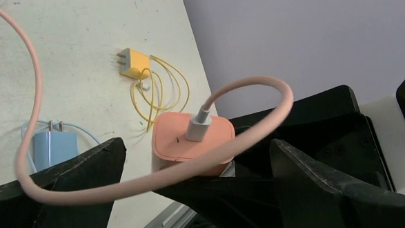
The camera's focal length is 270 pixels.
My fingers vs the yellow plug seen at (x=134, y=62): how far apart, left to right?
Left 11.2cm
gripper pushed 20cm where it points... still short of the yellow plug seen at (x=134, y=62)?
Yes
